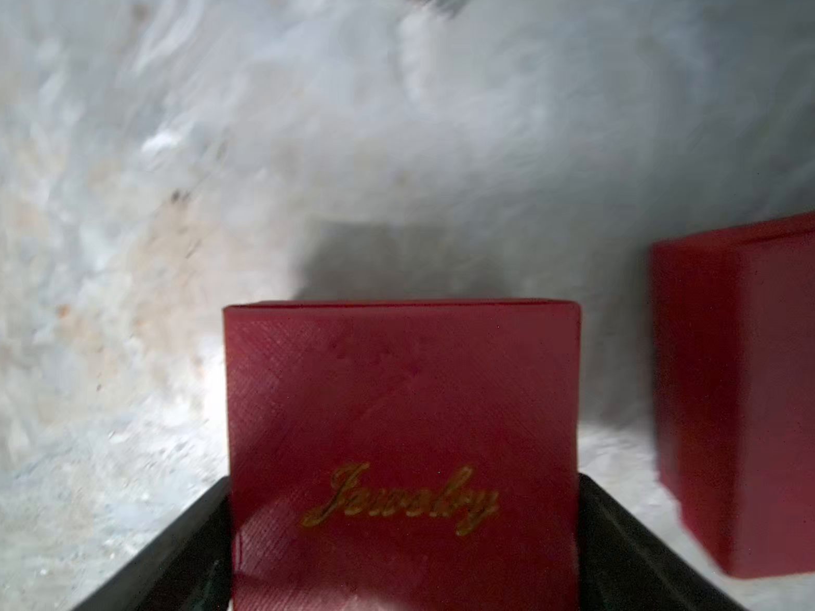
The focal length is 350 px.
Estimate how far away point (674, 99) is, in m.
0.10
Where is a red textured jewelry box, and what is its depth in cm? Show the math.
Location: (402, 412)
Edge pixels: (230, 455), (576, 455)
Apparent span = 576 - 230 = 346 px
Actual span ≈ 7.5 cm
Distance from the camera = focal length × actual span / apparent span = 350 × 7.5 / 346 = 7.6 cm
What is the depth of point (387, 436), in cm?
7.5
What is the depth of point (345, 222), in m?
0.11
